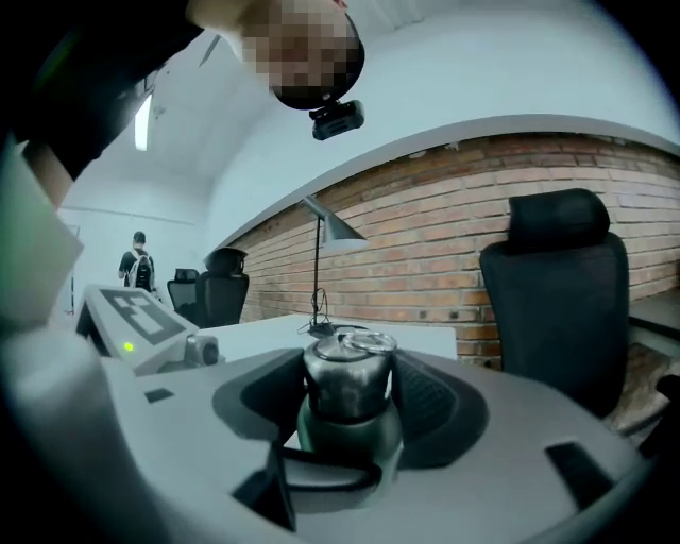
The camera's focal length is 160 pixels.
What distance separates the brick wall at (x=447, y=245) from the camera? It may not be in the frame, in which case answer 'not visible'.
The brick wall at (x=447, y=245) has a depth from the camera of 500 mm.
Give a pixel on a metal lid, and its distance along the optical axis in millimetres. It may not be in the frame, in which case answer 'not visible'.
(x=347, y=375), 75 mm
